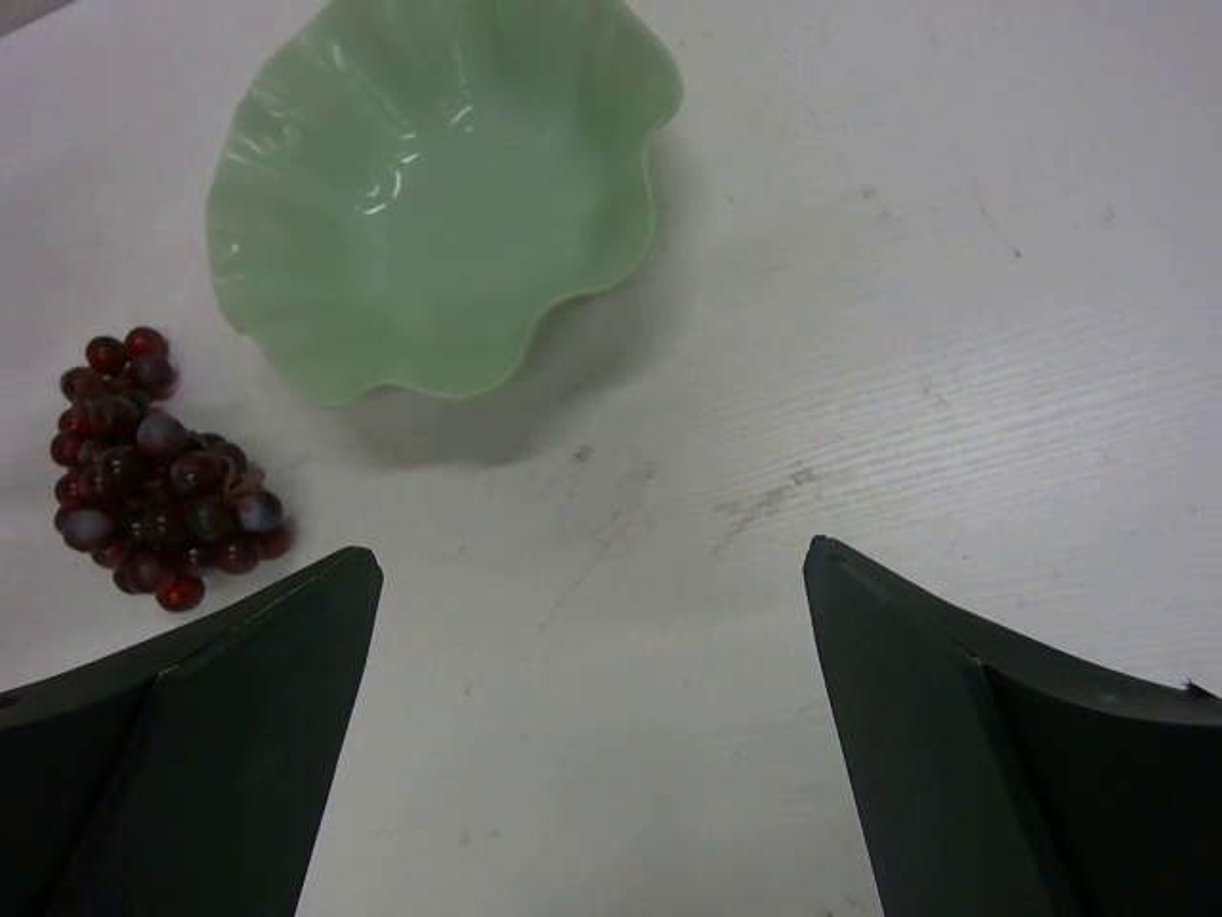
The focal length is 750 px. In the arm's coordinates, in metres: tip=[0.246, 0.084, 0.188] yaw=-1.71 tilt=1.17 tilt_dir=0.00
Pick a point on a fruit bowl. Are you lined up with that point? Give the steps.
Fruit bowl: at (440, 191)
Where the gripper would land, going straight down: (734, 620)
Offset right in the picture ≈ -0.139 m
Offset up in the picture ≈ 0.223 m
Picture right, in the arm's axes = (cos(yaw), sin(yaw)) = (cos(-1.71), sin(-1.71)) = (-0.139, -0.990)
Picture up, in the arm's axes = (-sin(yaw), cos(yaw)) = (0.990, -0.139)
Move = offset right × picture right + offset up × picture up = -0.139 × (-0.139, -0.990) + 0.223 × (0.990, -0.139) = (0.240, 0.107) m
New position = tip + move = (0.246, 0.084) + (0.240, 0.107) = (0.486, 0.191) m
Distance to move = √(0.240² + 0.107²) = 0.263 m
Lined up (within 0.02 m)? 0.263 ≥ 0.02, so no
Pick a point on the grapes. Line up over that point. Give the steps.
Grapes: at (157, 469)
Where the gripper would land, going straight down: (734, 620)
Offset right in the picture ≈ -0.250 m
Offset up in the picture ≈ 0.071 m
Picture right, in the arm's axes = (cos(yaw), sin(yaw)) = (cos(-1.71), sin(-1.71)) = (-0.139, -0.990)
Picture up, in the arm's axes = (-sin(yaw), cos(yaw)) = (0.990, -0.139)
Move = offset right × picture right + offset up × picture up = -0.250 × (-0.139, -0.990) + 0.071 × (0.990, -0.139) = (0.105, 0.238) m
New position = tip + move = (0.246, 0.084) + (0.105, 0.238) = (0.351, 0.322) m
Distance to move = √(0.105² + 0.238²) = 0.260 m
Already lined up (within 0.02 m)? 0.260 ≥ 0.02, so no
